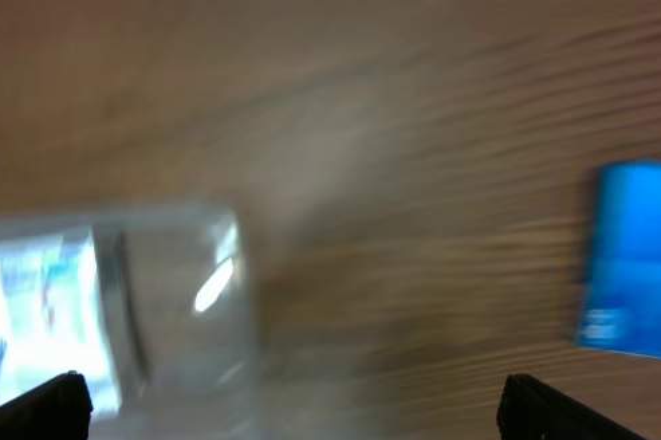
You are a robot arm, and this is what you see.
how much left or right till im lined up with the blue box at x=650, y=314
Answer in a sentence. The left-right offset of the blue box at x=650, y=314 with respect to the end effector is 21.2cm to the right.
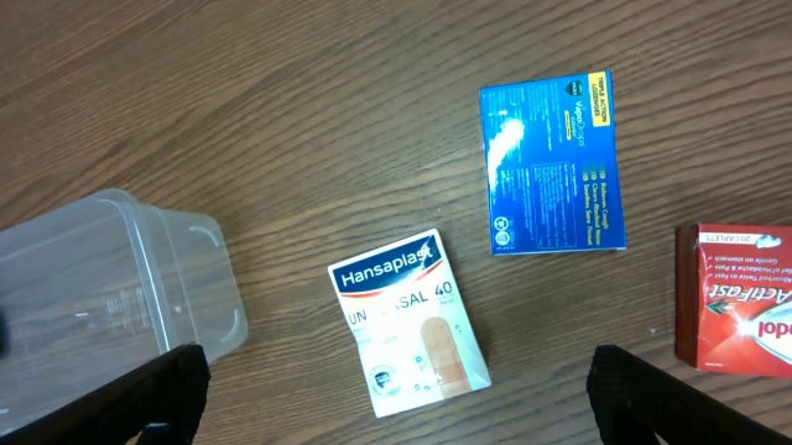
how much left or right till im lined up with the red box at x=733, y=257
Answer in a sentence. The left-right offset of the red box at x=733, y=257 with respect to the end effector is 19.7cm to the right.
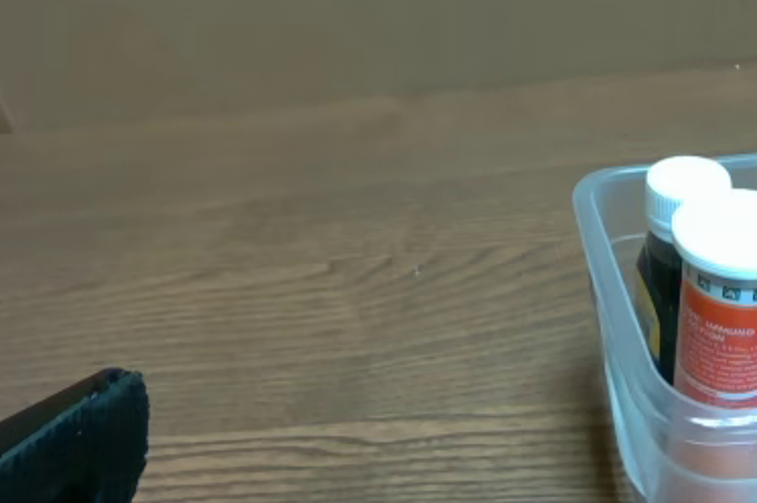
how much left or right till im lined up with the white cap at x=684, y=177
Answer in a sentence. The left-right offset of the white cap at x=684, y=177 with respect to the end effector is 8.0cm to the right.
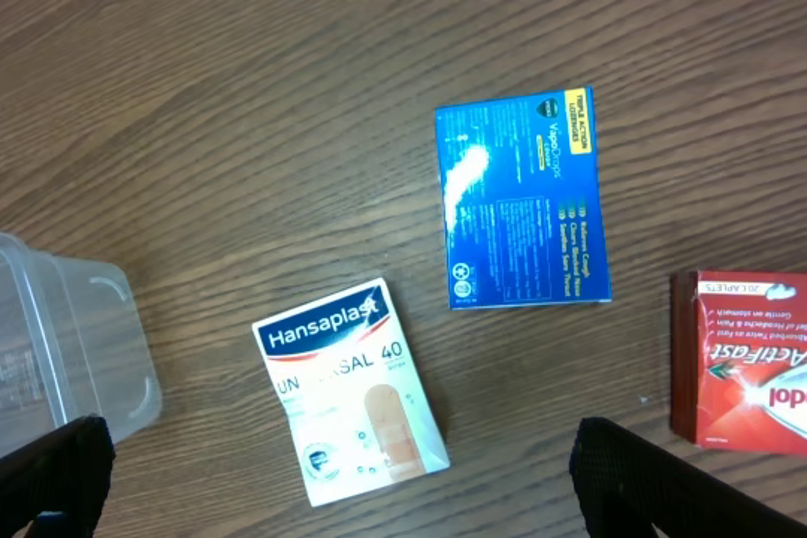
how much left or right till im lined up with the blue box at x=526, y=254
Answer in a sentence. The left-right offset of the blue box at x=526, y=254 with respect to the end effector is 10.0cm to the right.
